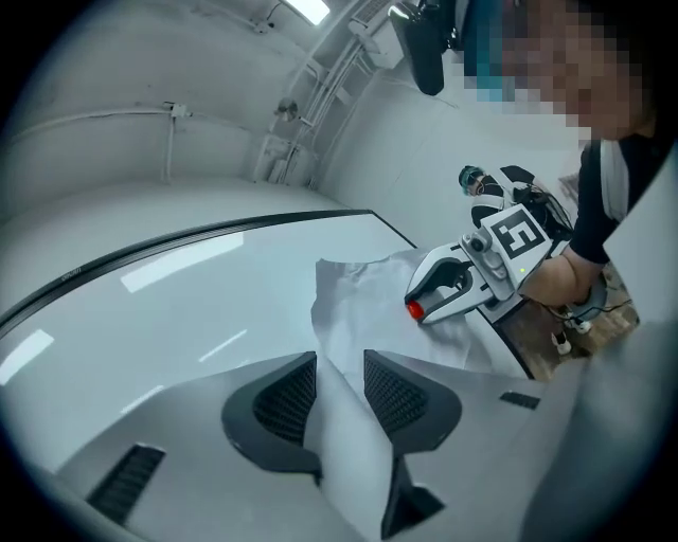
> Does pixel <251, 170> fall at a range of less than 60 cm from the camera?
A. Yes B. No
B
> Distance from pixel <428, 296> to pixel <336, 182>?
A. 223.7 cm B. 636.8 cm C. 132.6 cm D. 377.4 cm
A
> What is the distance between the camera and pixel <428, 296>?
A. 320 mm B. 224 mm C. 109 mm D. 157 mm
B
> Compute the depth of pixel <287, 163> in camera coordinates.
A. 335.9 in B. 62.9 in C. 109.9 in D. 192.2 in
B
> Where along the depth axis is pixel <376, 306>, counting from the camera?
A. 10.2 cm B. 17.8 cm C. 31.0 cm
B
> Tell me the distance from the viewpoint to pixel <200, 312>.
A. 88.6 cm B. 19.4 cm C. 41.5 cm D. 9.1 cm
D
